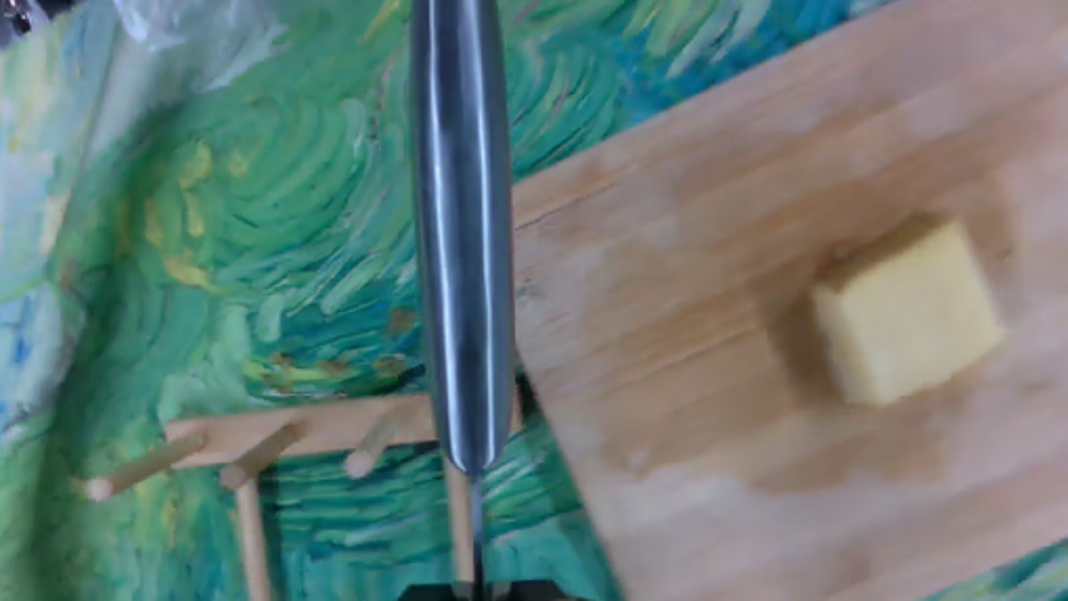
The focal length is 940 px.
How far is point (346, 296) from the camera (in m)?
0.425
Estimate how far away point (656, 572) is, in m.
0.421
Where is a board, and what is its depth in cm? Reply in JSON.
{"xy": [796, 507], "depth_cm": 41.5}
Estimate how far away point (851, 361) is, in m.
0.389
